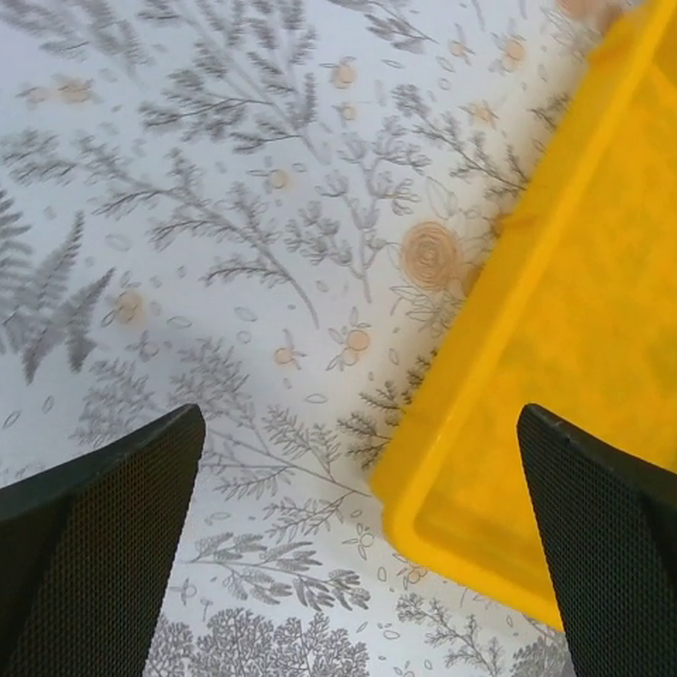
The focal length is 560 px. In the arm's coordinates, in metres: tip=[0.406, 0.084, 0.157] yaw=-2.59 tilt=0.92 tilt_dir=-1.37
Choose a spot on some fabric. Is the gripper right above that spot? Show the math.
Fabric: at (227, 205)
Going straight down, the gripper lands at: (246, 374)
Offset right in the picture ≈ -0.010 m
Offset up in the picture ≈ 0.083 m
Picture right, in the arm's axes = (cos(yaw), sin(yaw)) = (cos(-2.59), sin(-2.59)) = (-0.852, -0.524)
Picture up, in the arm's axes = (-sin(yaw), cos(yaw)) = (0.524, -0.852)
Move = offset right × picture right + offset up × picture up = -0.010 × (-0.852, -0.524) + 0.083 × (0.524, -0.852) = (0.052, -0.065) m
Goal = tip + move = (0.406, 0.084) + (0.052, -0.065) = (0.458, 0.019) m
Length of the move = √(0.052² + (-0.065)²) = 0.083 m
Lined up (within 0.02 m)? 0.083 ≥ 0.02, so no
